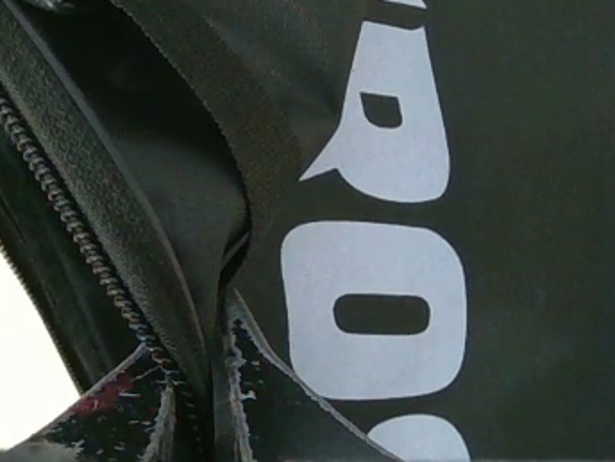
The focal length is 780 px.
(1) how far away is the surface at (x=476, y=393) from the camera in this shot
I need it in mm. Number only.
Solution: 215
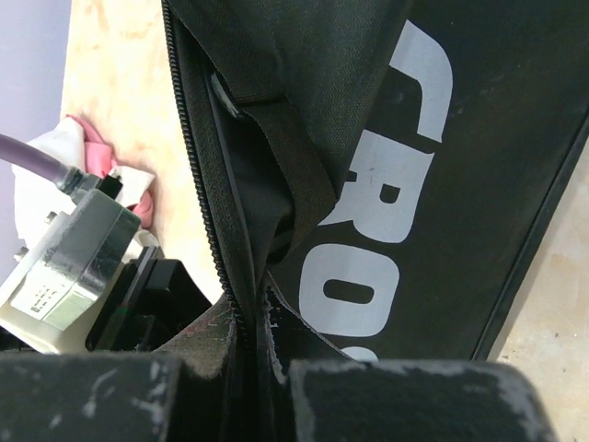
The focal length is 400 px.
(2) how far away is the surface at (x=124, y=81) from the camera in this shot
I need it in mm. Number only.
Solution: 472
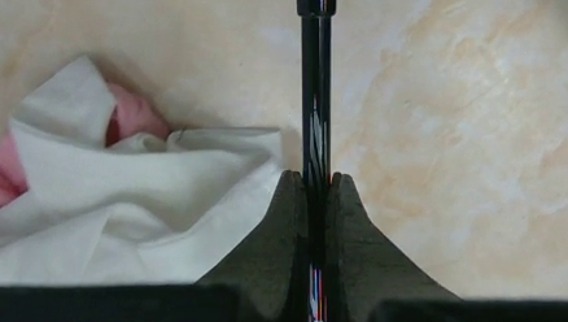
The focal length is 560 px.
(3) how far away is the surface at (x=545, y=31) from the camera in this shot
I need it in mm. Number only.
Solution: 242
